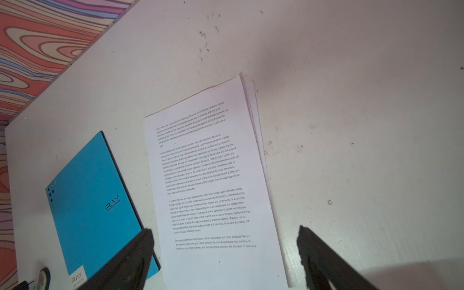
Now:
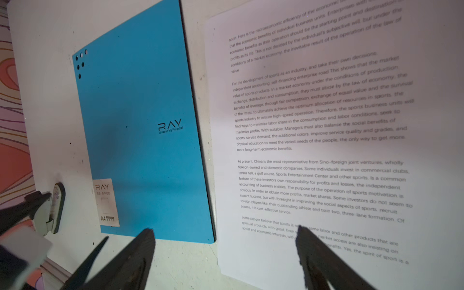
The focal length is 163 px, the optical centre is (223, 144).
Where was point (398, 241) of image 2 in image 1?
[250, 233]
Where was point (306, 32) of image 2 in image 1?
[191, 125]
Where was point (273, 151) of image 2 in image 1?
[186, 192]
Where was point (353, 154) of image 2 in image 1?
[221, 187]
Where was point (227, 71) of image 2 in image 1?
[157, 146]
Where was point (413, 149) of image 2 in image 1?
[243, 180]
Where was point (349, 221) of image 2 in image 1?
[227, 228]
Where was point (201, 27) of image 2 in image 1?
[141, 122]
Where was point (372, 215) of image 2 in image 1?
[236, 221]
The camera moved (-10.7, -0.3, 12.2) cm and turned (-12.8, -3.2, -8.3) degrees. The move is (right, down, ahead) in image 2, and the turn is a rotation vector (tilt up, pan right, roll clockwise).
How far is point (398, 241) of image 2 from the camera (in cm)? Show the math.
In image 1: (250, 233)
Lens distortion: small, but non-square pixels can throw off triangulation
Estimated depth ≈ 13.6 cm
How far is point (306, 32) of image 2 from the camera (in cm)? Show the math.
In image 1: (191, 125)
Lens distortion: small, but non-square pixels can throw off triangulation
Estimated depth ≈ 15.1 cm
